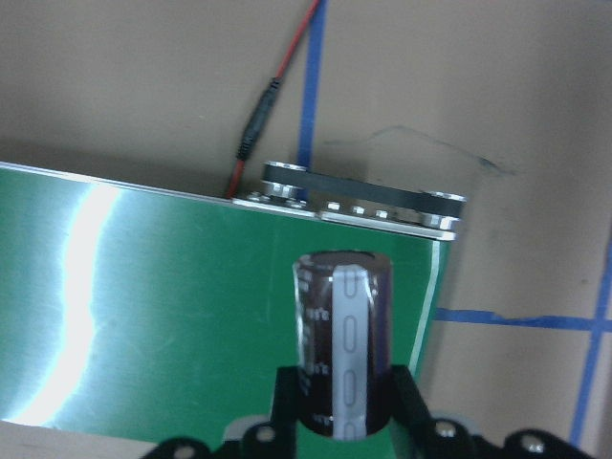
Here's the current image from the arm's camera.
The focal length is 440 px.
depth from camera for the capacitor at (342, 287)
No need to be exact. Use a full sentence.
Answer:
The distance between the lens and the capacitor at (342, 287) is 12 centimetres.
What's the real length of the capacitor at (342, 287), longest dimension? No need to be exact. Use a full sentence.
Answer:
The actual length of the capacitor at (342, 287) is close to 5 centimetres.
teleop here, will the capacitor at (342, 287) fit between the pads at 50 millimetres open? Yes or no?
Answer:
Yes
